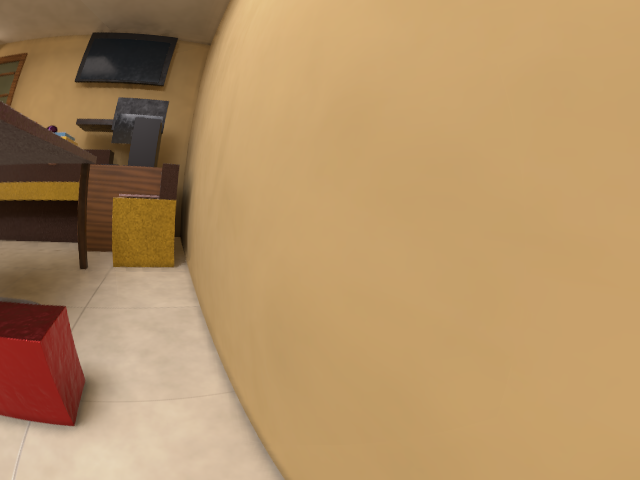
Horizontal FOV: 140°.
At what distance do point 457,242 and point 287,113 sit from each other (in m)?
0.285

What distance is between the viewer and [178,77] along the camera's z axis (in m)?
2.457

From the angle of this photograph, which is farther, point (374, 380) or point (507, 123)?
point (374, 380)

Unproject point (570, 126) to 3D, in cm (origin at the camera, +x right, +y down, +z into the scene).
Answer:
(11.6, -5.3, 7.3)

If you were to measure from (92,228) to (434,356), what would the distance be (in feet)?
7.978

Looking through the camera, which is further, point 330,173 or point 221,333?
point 221,333

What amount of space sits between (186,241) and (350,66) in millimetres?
1908

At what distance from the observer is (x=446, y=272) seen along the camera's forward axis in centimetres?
13.8

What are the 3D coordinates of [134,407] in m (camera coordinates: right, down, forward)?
(-0.435, 0.393, 0.414)

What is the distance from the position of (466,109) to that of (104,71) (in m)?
3.596

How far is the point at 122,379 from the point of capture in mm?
488

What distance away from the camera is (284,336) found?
12.40 inches

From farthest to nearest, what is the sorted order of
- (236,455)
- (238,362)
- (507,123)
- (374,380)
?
(238,362)
(236,455)
(374,380)
(507,123)

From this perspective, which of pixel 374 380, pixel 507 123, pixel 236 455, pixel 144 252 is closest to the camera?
pixel 507 123

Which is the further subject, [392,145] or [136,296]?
[136,296]

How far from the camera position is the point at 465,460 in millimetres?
104

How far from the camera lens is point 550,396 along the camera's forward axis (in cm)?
7.5

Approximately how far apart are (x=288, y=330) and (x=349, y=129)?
236 mm

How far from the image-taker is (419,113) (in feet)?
0.497

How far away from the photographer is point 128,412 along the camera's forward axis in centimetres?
39.1

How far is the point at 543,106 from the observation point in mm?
83

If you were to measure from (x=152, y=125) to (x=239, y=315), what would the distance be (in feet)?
7.153

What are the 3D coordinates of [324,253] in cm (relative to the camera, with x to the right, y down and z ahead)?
(0.4, 1.3, 24.3)
